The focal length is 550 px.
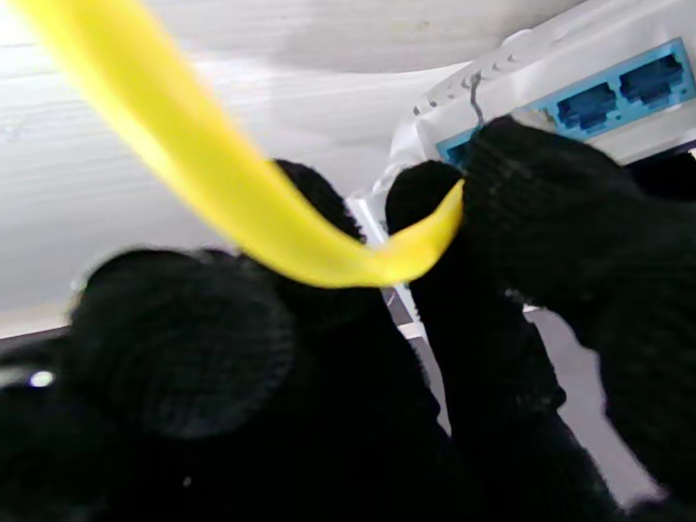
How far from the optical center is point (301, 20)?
7.21 inches

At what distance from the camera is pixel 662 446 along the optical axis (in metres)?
0.056

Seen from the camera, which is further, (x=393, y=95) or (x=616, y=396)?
(x=393, y=95)

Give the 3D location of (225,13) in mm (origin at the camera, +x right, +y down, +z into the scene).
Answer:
(-36, -76, 173)

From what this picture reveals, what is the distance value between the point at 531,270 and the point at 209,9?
0.453 ft

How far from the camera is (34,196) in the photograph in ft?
0.822

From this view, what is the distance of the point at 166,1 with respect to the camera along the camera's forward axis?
163 millimetres

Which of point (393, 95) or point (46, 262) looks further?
point (46, 262)

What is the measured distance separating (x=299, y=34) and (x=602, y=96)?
0.114 m

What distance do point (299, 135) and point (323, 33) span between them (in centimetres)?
7.0

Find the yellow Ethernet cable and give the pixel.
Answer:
(144, 105)

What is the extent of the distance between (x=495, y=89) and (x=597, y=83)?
0.023 metres

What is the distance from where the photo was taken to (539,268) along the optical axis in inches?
2.94

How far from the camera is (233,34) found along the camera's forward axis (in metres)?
0.183

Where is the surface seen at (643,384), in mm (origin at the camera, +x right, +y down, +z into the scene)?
(33, 14, 58)

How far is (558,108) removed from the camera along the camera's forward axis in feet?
0.379

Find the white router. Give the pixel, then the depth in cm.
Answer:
(615,64), 10.4 cm

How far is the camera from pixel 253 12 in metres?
0.175

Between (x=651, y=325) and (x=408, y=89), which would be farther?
(x=408, y=89)
